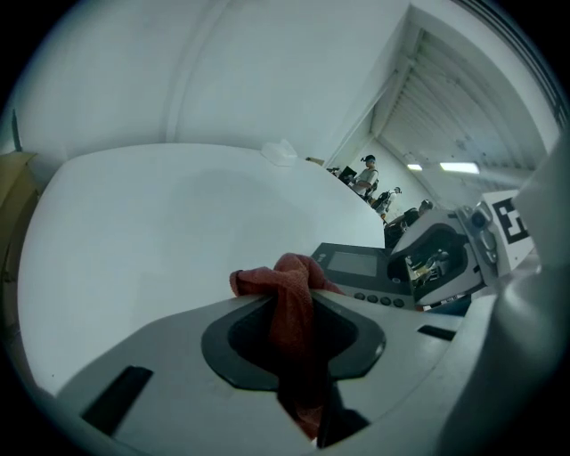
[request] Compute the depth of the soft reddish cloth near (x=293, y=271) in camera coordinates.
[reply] Approximately 10.3 centimetres.
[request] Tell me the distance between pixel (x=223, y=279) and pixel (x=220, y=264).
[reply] About 1.9 centimetres apart.
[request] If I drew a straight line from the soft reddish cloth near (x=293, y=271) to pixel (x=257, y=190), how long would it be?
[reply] Somewhere around 23.4 centimetres.
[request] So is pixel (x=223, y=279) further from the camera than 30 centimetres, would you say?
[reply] no
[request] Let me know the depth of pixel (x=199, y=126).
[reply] Approximately 30.6 centimetres.
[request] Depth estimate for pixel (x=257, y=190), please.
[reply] It's 29.3 centimetres away.
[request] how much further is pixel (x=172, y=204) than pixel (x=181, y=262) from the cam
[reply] Pixel (x=172, y=204) is 3.6 centimetres farther back.
